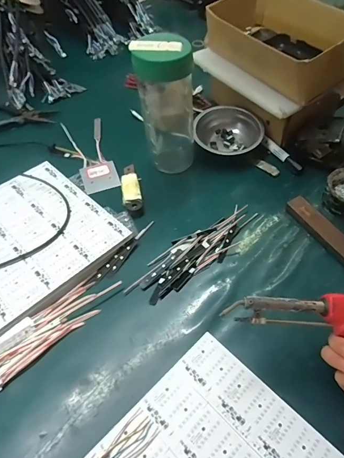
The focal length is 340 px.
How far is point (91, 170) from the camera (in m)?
0.59
